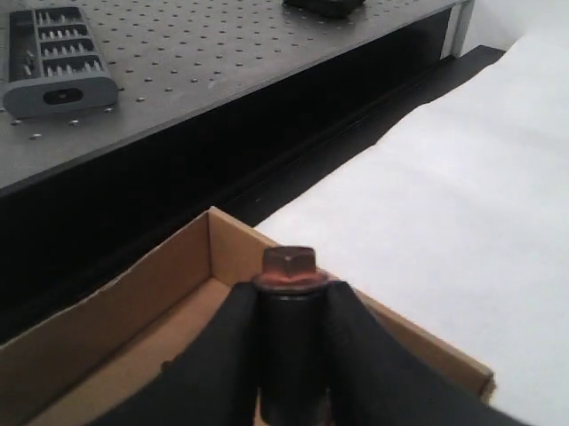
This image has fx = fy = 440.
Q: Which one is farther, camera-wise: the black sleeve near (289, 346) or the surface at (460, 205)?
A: The surface at (460, 205)
